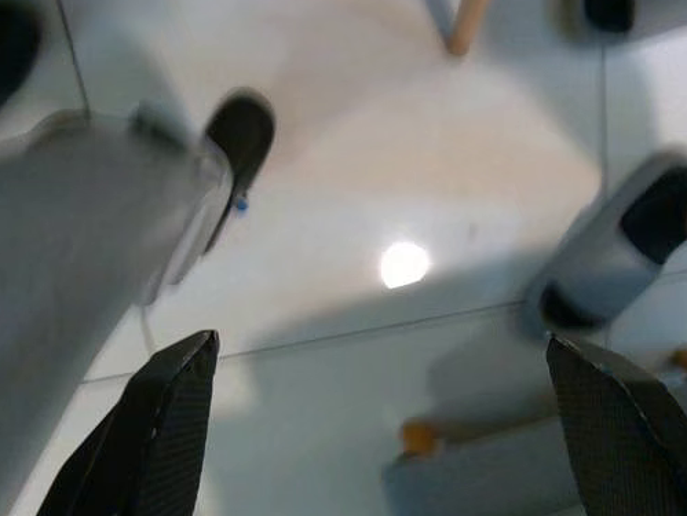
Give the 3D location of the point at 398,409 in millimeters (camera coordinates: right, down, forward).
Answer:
(65, 177, 647)

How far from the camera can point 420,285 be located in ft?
2.038

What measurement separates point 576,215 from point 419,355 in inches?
9.23

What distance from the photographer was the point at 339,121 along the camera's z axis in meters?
0.572

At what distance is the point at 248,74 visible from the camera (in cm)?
55.9

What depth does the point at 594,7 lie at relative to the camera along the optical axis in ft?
1.783

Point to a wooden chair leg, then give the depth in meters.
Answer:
(471, 3), 0.501 meters

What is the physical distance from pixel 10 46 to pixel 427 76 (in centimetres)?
39.1

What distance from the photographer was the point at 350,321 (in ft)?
2.033

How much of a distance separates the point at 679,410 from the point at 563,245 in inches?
22.93

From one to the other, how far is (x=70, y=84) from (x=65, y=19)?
59mm

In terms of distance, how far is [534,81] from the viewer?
575mm

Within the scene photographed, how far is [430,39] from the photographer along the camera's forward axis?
22.04 inches

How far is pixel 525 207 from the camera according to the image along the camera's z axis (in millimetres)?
612

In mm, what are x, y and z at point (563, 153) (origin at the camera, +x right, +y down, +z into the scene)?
(234, -111, 600)
